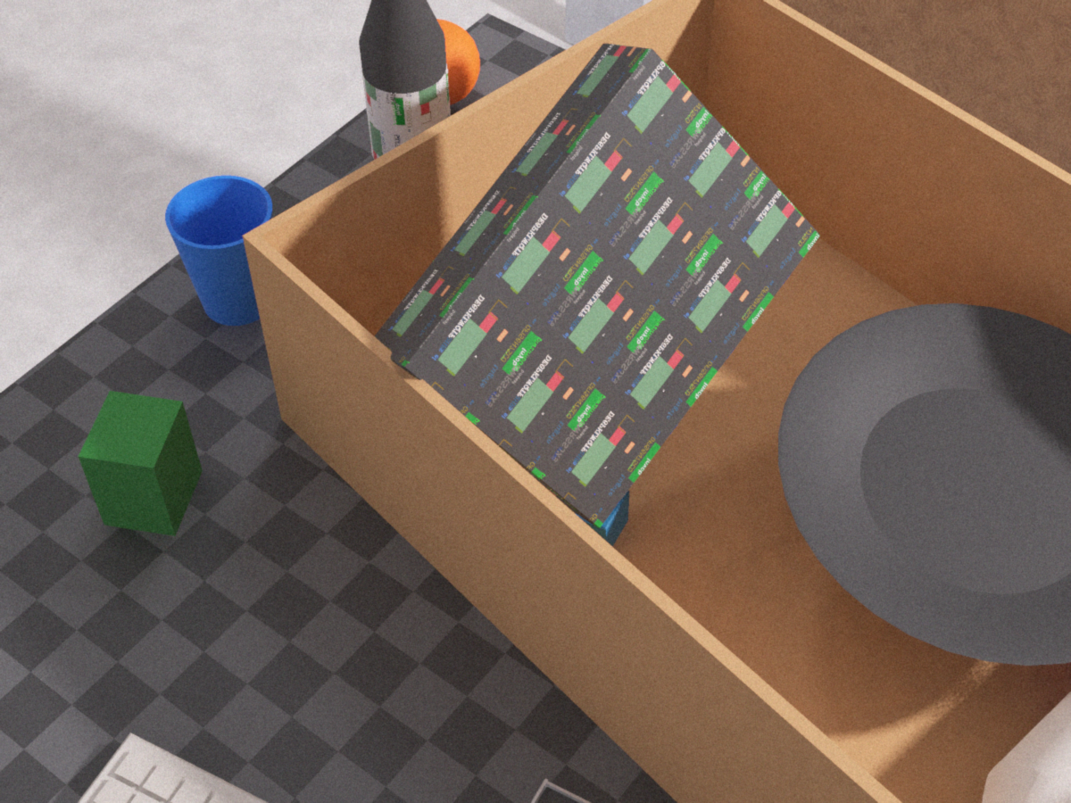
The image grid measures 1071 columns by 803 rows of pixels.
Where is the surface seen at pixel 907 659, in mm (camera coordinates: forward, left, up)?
(928, -219, -152)

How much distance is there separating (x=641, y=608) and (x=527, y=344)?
17.8cm

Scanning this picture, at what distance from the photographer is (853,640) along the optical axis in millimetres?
937

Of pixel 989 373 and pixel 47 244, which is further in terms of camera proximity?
pixel 47 244

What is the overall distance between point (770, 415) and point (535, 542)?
0.904 ft

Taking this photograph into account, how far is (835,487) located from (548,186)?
0.242 metres

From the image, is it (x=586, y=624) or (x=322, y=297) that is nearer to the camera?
(x=586, y=624)

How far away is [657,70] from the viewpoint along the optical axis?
2.858 feet

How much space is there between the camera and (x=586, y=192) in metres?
0.870

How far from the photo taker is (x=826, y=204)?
1130mm

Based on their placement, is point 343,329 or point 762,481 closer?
point 343,329

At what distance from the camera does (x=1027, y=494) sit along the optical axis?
922mm

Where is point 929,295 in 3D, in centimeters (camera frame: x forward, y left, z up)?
(109.6, -27.4, 7.4)

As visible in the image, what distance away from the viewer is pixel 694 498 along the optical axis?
1.005 m

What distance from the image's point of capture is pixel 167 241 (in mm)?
2277

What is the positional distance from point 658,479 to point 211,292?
1.092 ft

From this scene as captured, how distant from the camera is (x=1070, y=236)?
967 mm
